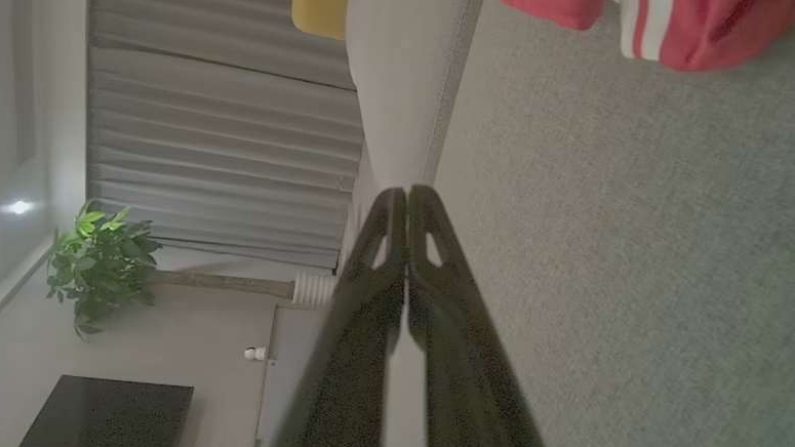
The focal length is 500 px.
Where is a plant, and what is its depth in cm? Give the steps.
Location: (97, 263)
Edges: (77, 218), (122, 305)
Apparent size = sqrt((122 - 77)^2 + (305 - 218)^2) = 98 px
Actual size: about 67.0 cm
Depth = focal length * actual size / apparent size = 500 * 67.0 / 98 = 341.8 cm
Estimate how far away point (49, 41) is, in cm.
354.4
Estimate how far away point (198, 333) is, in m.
3.397
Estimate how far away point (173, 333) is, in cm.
334.1
